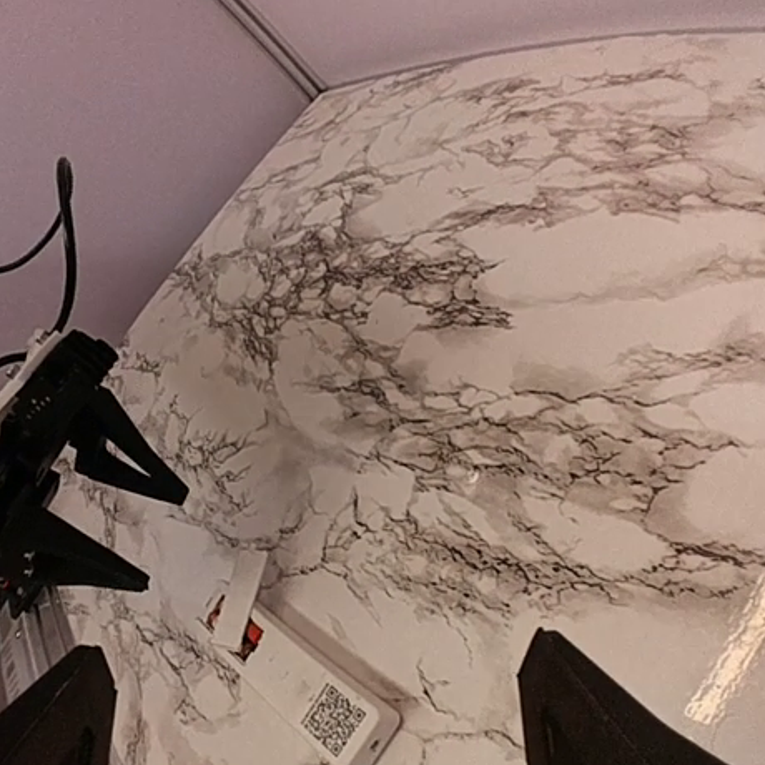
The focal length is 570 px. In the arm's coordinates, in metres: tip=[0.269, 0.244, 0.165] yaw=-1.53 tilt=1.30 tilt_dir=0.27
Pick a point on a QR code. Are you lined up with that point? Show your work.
QR code: at (331, 719)
Where the gripper would land if lowered vertically: (560, 730)
Gap right in the picture ≈ -0.098 m
Gap up in the picture ≈ 0.021 m
Picture right, in the arm's axes = (cos(yaw), sin(yaw)) = (cos(-1.53), sin(-1.53)) = (0.041, -0.999)
Picture up, in the arm's axes = (-sin(yaw), cos(yaw)) = (0.999, 0.041)
Move = gap right * picture right + gap up * picture up = -0.098 * (0.041, -0.999) + 0.021 * (0.999, 0.041) = (0.017, 0.099) m
Target = tip + move = (0.269, 0.244) + (0.017, 0.099) = (0.286, 0.343) m
Length of the move = sqrt(0.017^2 + 0.099^2) = 0.100 m
Lined up (within 0.02 m)? 0.100 >= 0.02, so no
